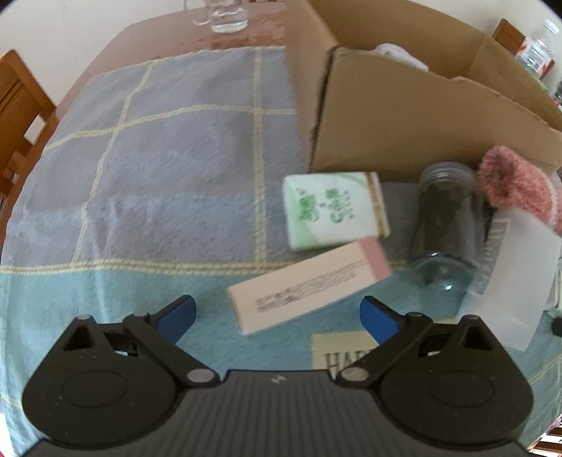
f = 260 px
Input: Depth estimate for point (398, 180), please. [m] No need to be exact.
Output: 0.19
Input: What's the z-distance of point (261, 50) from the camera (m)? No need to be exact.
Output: 0.28
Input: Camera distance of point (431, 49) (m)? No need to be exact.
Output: 0.24
